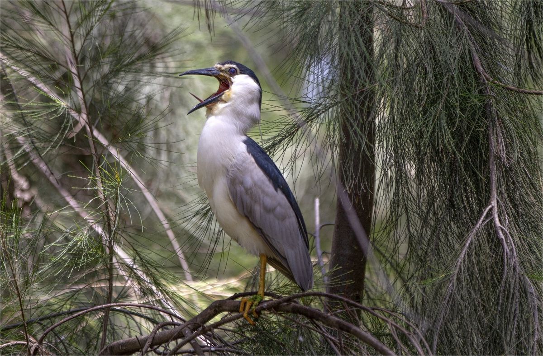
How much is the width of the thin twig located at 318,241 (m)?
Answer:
around 0.010 m
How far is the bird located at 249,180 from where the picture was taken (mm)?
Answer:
around 1393 mm
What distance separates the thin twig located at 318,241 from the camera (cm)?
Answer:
around 172.5 cm
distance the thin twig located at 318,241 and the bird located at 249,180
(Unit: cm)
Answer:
around 38.9 cm
